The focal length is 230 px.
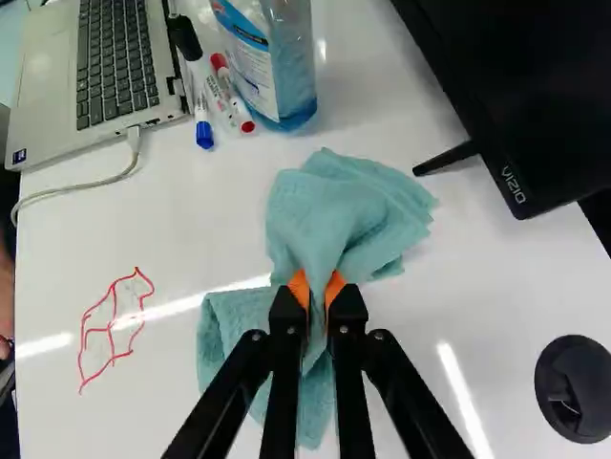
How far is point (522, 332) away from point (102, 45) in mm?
597

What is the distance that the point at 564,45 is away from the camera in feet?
0.416

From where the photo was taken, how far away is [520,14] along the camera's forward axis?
145 millimetres

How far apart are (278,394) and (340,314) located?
4.7cm

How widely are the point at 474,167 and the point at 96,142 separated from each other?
1.426 feet

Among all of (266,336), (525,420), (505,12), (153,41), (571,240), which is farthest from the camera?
(153,41)

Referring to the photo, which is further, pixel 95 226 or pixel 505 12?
pixel 95 226

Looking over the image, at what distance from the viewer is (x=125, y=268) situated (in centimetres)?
23.0

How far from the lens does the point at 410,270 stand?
22.3 centimetres

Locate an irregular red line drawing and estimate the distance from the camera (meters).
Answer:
(115, 330), 0.214 meters

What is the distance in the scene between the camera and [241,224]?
240 mm

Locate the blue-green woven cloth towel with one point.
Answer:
(353,206)

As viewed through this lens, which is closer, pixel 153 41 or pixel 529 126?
pixel 529 126

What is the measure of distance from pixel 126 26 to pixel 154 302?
384 millimetres

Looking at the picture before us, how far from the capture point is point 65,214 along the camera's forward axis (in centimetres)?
24.6

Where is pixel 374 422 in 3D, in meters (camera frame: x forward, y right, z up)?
(0.189, 0.050, -0.153)

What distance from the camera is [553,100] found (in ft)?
0.470

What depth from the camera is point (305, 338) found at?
12.6 cm

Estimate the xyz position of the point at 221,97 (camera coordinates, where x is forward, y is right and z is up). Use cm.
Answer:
(21.8, -9.0, 13.6)
